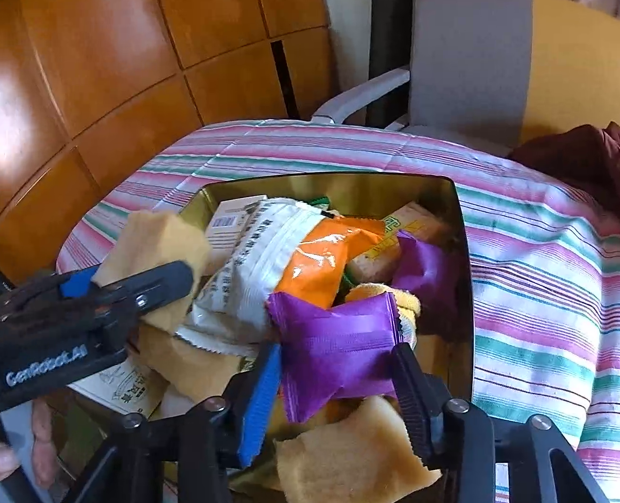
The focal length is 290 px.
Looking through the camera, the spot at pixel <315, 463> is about 111 millimeters away.
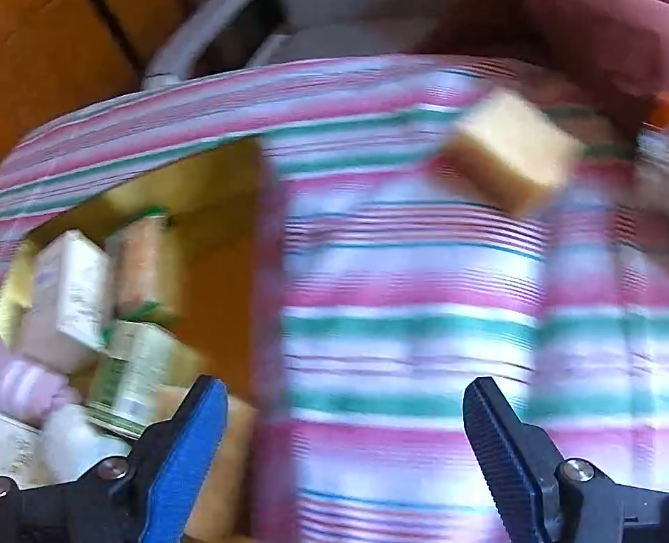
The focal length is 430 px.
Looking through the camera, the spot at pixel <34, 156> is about 561 millimeters away.
